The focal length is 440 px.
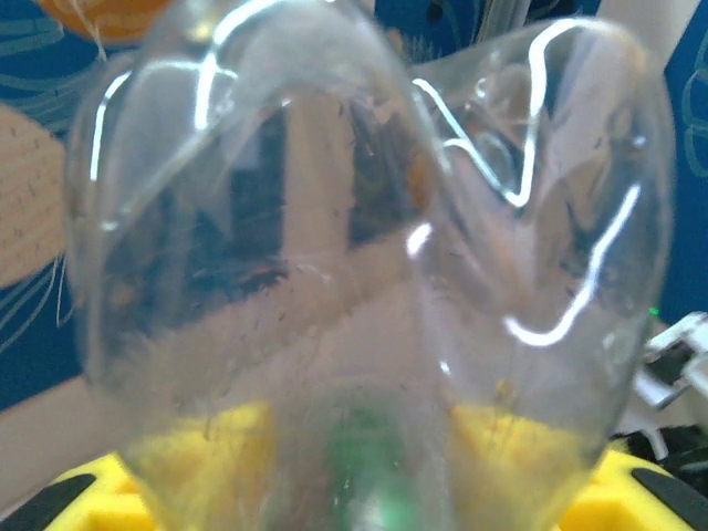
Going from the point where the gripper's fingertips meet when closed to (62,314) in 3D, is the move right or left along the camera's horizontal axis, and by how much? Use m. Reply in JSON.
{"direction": "left", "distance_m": 0.295}

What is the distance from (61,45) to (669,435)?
0.496 meters

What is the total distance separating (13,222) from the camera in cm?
36.0

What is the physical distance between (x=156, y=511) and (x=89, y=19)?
0.387 metres

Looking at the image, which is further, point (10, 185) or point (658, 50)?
point (658, 50)

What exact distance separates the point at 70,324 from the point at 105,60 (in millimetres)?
263

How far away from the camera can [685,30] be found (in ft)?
1.788

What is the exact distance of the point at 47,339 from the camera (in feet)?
1.420

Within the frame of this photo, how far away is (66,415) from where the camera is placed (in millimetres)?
497

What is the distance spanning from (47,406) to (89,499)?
52.8cm

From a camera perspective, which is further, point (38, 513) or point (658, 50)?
point (658, 50)

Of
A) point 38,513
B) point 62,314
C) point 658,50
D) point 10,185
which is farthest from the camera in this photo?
point 658,50

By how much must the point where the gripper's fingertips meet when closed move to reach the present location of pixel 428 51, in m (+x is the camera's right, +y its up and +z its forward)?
(0.099, 0.324, 0.493)

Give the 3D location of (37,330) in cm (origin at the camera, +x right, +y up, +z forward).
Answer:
(-31.1, -6.4, 42.1)

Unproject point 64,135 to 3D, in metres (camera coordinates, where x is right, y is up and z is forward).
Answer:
(-0.238, 0.106, 0.354)

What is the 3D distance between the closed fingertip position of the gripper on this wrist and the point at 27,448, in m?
0.562

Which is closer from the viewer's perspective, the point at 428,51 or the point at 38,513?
the point at 38,513

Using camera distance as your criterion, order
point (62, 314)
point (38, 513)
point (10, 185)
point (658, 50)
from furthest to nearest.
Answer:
point (658, 50)
point (62, 314)
point (10, 185)
point (38, 513)

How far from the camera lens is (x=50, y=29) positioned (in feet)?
1.030

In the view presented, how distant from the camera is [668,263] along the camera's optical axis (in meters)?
0.597

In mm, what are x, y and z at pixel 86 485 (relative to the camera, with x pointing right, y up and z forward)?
(-38, -31, 61)

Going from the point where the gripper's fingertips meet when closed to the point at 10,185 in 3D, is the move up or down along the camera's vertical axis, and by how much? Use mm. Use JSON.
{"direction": "up", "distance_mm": 99}

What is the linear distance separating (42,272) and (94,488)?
1.381 ft

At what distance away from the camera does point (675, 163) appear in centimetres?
59.3

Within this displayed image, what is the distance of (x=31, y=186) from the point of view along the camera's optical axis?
0.356 metres

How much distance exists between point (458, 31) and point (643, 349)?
0.517 metres

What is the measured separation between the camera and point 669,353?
9.74 inches
